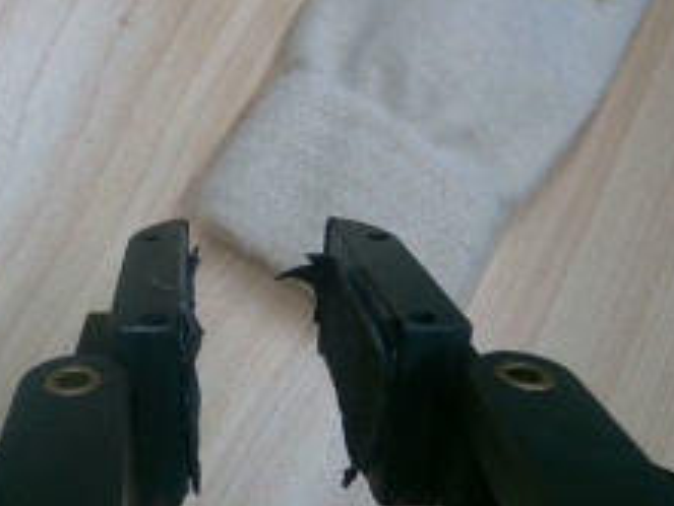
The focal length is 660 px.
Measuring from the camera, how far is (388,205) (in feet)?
0.660

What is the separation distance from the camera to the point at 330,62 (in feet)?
0.690

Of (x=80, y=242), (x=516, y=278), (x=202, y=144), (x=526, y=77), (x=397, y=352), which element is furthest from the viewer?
(x=526, y=77)

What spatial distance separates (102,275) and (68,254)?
1.0 cm

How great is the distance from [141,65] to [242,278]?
6.9 cm

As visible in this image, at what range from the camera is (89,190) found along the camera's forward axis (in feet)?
0.562

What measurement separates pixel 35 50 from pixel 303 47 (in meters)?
0.080

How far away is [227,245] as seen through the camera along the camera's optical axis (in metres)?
0.180

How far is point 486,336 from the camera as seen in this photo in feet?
0.652

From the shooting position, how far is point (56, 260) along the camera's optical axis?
6.40 inches

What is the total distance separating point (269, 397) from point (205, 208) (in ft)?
0.178

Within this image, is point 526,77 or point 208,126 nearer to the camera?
point 208,126

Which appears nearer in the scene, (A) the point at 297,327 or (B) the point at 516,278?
(A) the point at 297,327

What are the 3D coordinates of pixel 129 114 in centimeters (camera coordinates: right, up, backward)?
(-5.8, 3.9, -18.2)

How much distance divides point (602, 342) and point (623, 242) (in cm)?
3.5

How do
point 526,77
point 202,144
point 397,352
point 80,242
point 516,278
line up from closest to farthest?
point 397,352 → point 80,242 → point 202,144 → point 516,278 → point 526,77

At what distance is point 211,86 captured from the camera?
194 millimetres

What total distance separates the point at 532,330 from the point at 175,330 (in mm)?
147

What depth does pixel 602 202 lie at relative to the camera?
228 millimetres

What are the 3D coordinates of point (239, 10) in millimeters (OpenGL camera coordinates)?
(-30, 74, -205)

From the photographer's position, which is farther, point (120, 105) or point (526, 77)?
point (526, 77)

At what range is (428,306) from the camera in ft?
0.283

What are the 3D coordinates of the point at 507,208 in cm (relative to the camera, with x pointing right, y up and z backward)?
(5.0, 1.3, -21.5)
